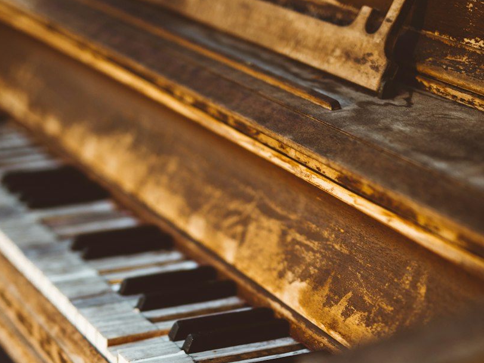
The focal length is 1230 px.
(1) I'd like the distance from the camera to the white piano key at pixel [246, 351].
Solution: From the lens, the white piano key at pixel [246, 351] is about 35.6 inches away.
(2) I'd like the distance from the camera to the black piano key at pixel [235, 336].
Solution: From the lens, the black piano key at pixel [235, 336] is about 36.1 inches away.
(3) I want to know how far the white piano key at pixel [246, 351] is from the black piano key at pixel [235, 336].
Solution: Taking depth into account, the white piano key at pixel [246, 351] and the black piano key at pixel [235, 336] are 0.8 inches apart.
